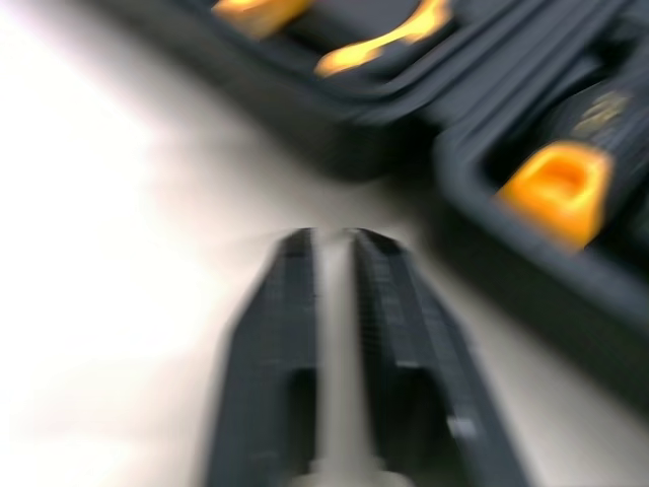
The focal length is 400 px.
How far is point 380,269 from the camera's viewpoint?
0.073 metres

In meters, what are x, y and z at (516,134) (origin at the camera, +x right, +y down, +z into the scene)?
(0.048, -0.027, 0.099)

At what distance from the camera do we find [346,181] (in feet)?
0.373

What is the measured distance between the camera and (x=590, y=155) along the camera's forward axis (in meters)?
0.092

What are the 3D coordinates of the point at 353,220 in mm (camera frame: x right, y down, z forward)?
(8, -6, 109)

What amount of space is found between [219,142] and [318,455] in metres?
0.092

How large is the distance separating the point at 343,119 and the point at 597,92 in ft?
0.224

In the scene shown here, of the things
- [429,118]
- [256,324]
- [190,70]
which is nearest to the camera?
[256,324]

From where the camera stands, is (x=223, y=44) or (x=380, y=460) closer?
(x=380, y=460)

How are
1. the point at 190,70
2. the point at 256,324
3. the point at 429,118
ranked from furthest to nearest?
the point at 190,70, the point at 429,118, the point at 256,324

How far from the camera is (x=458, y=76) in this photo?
10.0cm

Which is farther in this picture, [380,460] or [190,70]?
[190,70]

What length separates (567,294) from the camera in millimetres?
77

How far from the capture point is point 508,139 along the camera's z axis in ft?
0.318

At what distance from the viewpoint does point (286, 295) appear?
0.223 feet

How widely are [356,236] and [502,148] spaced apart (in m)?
0.042

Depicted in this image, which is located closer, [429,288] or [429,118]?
[429,288]

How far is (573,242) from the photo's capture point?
0.089 meters

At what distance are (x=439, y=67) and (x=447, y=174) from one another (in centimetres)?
3.4

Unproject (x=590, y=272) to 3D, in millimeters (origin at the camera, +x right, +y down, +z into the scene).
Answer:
(49, 6, 73)

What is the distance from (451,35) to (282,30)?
47 mm

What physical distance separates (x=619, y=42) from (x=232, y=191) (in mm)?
123

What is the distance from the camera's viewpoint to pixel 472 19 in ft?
0.378
